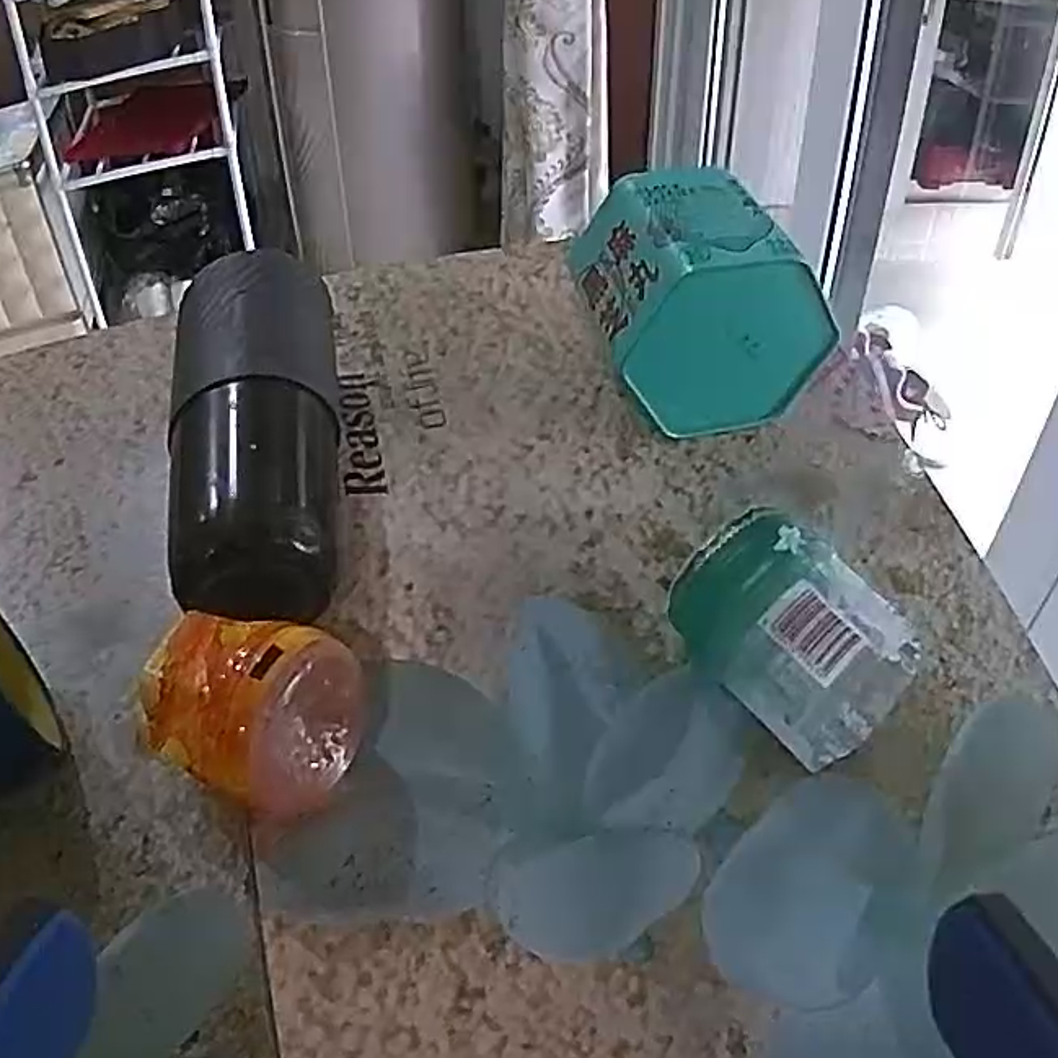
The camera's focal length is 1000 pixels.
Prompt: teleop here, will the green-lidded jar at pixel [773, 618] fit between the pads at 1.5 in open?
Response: No

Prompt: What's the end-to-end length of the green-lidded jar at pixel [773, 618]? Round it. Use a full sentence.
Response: Judging from the image, the green-lidded jar at pixel [773, 618] is about 3 in long.

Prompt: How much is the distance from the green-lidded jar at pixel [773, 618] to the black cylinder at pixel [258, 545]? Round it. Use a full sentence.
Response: A straight line from the green-lidded jar at pixel [773, 618] to the black cylinder at pixel [258, 545] would be 7 in long.

